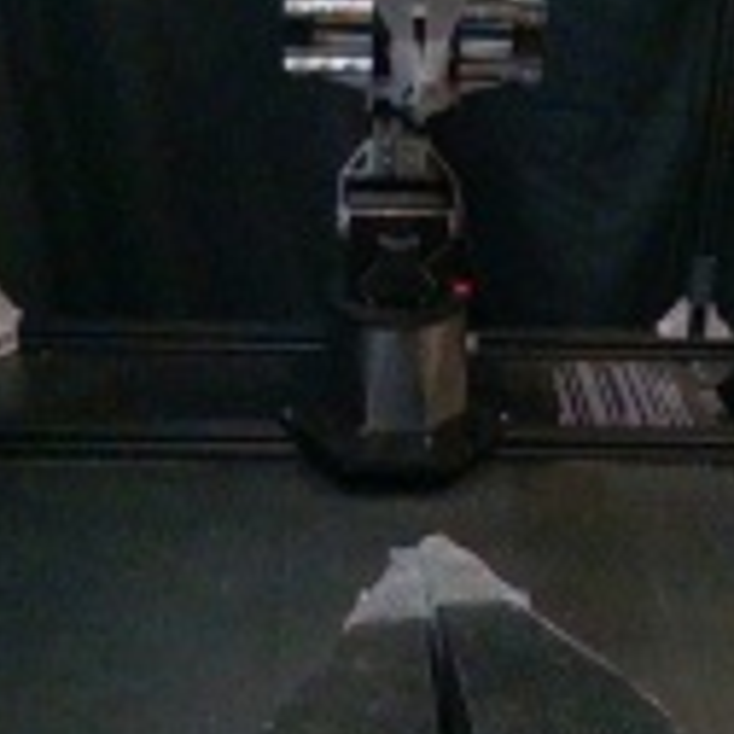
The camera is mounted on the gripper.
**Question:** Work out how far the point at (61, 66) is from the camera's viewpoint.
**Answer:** Around 97.3 cm.

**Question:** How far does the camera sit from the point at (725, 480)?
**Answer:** I'd estimate 74.7 cm.

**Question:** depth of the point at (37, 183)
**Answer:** Around 100.7 cm.

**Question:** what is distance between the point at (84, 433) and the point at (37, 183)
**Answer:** 29.2 cm or so.

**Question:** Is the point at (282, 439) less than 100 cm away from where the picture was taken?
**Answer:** Yep.

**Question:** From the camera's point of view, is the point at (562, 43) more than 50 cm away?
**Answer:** Yep.

